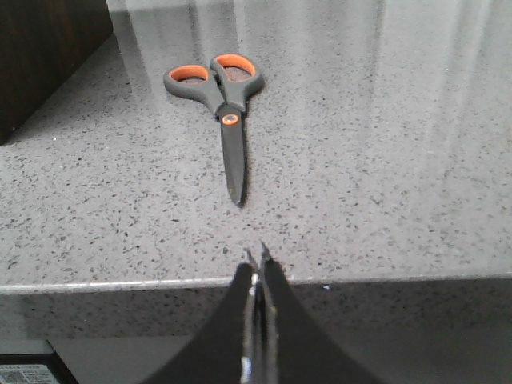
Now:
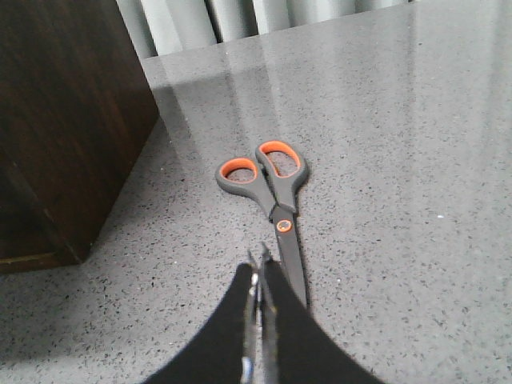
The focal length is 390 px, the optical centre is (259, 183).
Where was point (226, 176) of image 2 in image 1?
[175, 80]
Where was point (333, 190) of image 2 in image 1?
[286, 99]
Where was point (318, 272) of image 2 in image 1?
[259, 161]
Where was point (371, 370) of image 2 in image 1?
[302, 236]
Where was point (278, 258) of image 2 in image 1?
[220, 149]
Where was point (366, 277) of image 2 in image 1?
[308, 165]
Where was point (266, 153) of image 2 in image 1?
[222, 65]
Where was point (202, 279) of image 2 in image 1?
[134, 163]
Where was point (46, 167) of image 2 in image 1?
out of view
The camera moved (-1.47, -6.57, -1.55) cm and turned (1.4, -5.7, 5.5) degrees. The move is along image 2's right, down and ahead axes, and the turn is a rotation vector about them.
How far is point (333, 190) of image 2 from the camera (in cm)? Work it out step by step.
Same point in image 1: (286, 99)
Lens distortion: small
Without the rotation = (286, 99) rotated by (-1.4, 5.7, -5.5) degrees = (317, 104)
Shift in y = 104 - 190 = -86 px
Pixels from centre = 104 - 183 = -79 px
Depth = (focal length × move down - pixels from centre × move ahead) / shift = (390 × (-6.57) - (-79) × (-1.55)) / (-86) = (-2562.3 - 122.45) / (-86) = -2684.75 / (-86) = 31.2 cm
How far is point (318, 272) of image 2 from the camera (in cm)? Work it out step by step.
Same point in image 1: (259, 161)
Lens distortion: small
Without the rotation = (259, 161) rotated by (-1.4, 5.7, -5.5) degrees = (296, 169)
Shift in y = 169 - 272 = -103 px
Pixels from centre = 169 - 183 = -14 px
Depth = (focal length × move down - pixels from centre × move ahead) / shift = (390 × (-6.57) - (-14) × (-1.55)) / (-103) = (-2562.3 - 21.7) / (-103) = -2584 / (-103) = 25.1 cm
